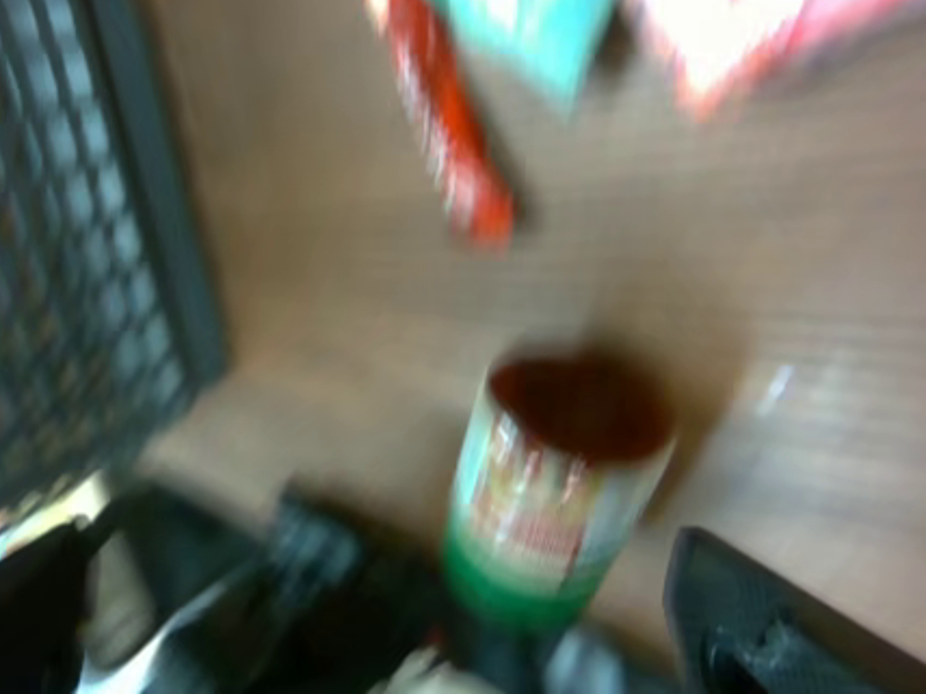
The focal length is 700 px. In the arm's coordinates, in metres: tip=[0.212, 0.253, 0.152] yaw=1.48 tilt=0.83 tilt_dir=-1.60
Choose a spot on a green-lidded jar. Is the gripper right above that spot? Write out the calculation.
Green-lidded jar: pixel (572, 424)
Going straight down, the gripper lands at: (823, 247)
Gap right in the image ≈ -0.045 m
Gap up in the image ≈ -0.067 m
Image right, in the arm's axes = (cos(yaw), sin(yaw)) = (cos(1.48), sin(1.48)) = (0.091, 0.996)
Image up, in the arm's axes = (-sin(yaw), cos(yaw)) = (-0.996, 0.091)
Move = gap right × image right + gap up × image up = -0.045 × (0.091, 0.996) + (-0.067) × (-0.996, 0.091) = (0.063, -0.051) m
New position = tip + move = (0.212, 0.253) + (0.063, -0.051) = (0.275, 0.202) m
Distance to move = √(0.063² + (-0.051)²) = 0.081 m
Lined up (within 0.02 m)? 0.081 ≥ 0.02, so no
